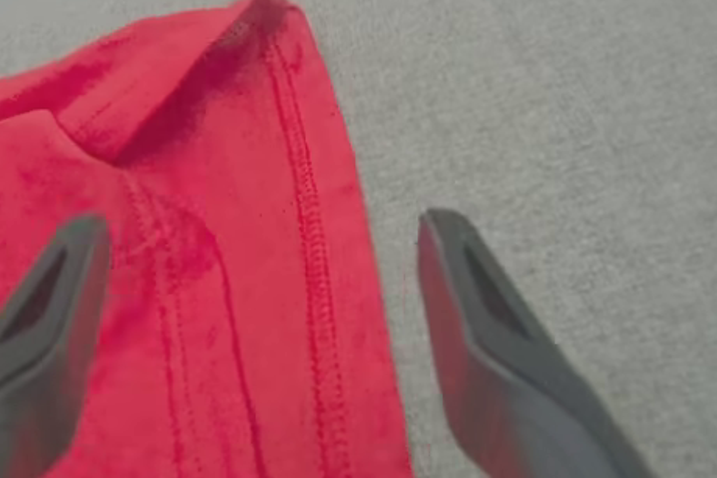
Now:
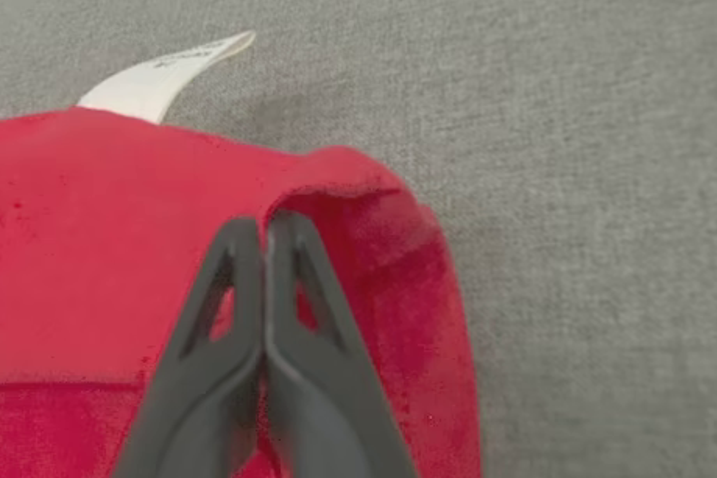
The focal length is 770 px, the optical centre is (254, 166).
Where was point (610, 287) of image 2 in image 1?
[334, 90]
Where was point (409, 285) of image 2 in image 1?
[220, 97]
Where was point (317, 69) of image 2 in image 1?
hidden
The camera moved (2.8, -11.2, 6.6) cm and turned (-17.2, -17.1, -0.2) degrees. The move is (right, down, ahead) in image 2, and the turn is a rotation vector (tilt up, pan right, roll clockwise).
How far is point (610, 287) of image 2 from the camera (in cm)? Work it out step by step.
Same point in image 1: (334, 90)
Lens distortion: small
Without the rotation = (334, 90) rotated by (17.2, 17.1, 0.2) degrees = (602, -177)
Shift in y = -177 - 287 = -464 px
Pixels from centre = -177 - 166 = -343 px
Depth = (focal length * move down - pixels from centre * move ahead) / shift = (770 * (-11.2) - (-343) * 6.6) / (-464) = (-8624 - (-2263.8)) / (-464) = -6360.2 / (-464) = 13.7 cm
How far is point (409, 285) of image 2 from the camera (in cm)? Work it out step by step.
Same point in image 1: (220, 97)
Lens distortion: small
Without the rotation = (220, 97) rotated by (17.2, 17.1, 0.2) degrees = (463, -158)
Shift in y = -158 - 285 = -443 px
Pixels from centre = -158 - 166 = -324 px
Depth = (focal length * move down - pixels from centre * move ahead) / shift = (770 * (-11.2) - (-324) * 6.6) / (-443) = (-8624 - (-2138.4)) / (-443) = -6485.6 / (-443) = 14.6 cm
